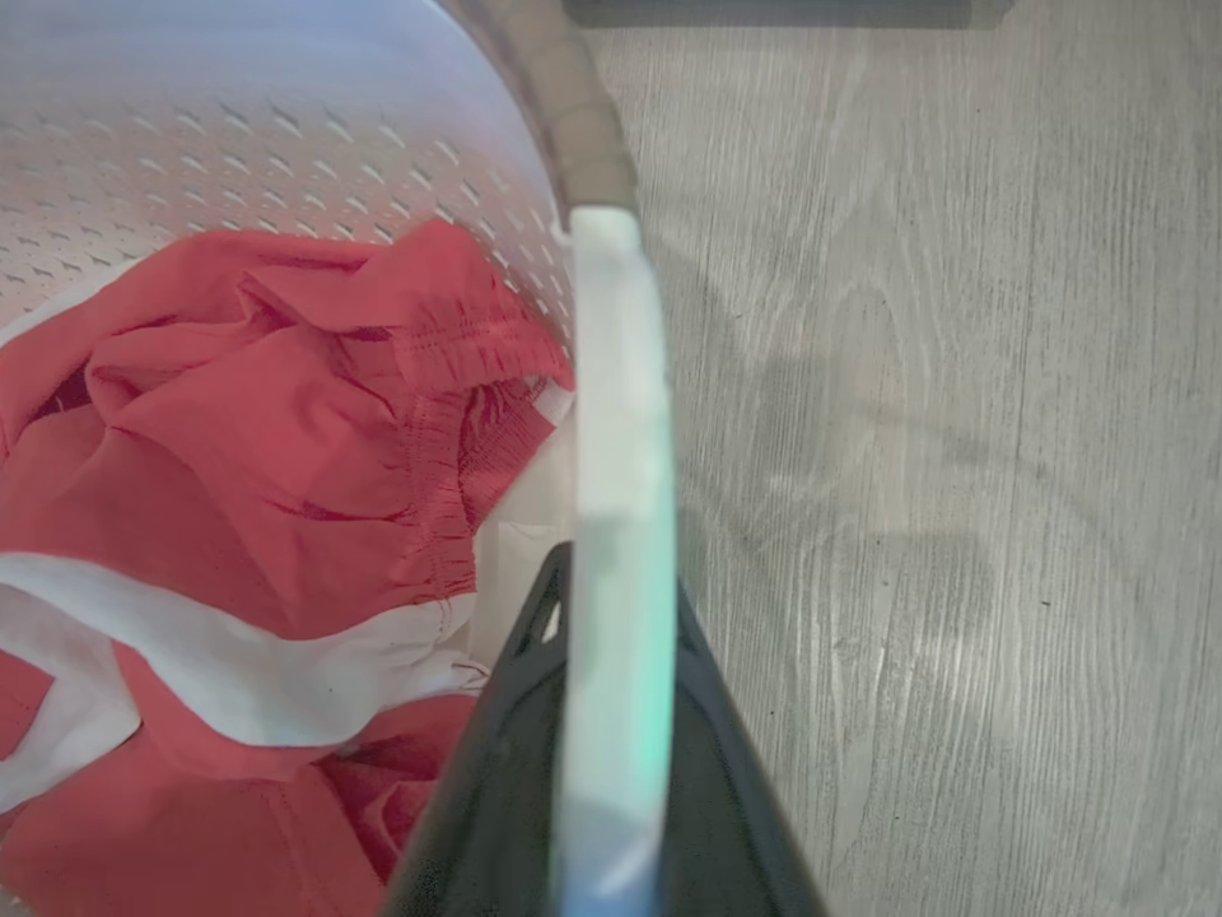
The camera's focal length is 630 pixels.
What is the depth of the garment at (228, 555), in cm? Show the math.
Actual size ~ 16.0 cm
Opposite edges: (132, 266), (310, 799)
Size in pixels = sqrt((310 - 132)**2 + (799 - 266)**2) = 562 px
Depth = focal length * actual size / size in pixels = 630 * 16.0 / 562 = 17.9 cm
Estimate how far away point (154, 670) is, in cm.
14.1
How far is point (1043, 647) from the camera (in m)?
0.260
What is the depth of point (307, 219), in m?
0.175
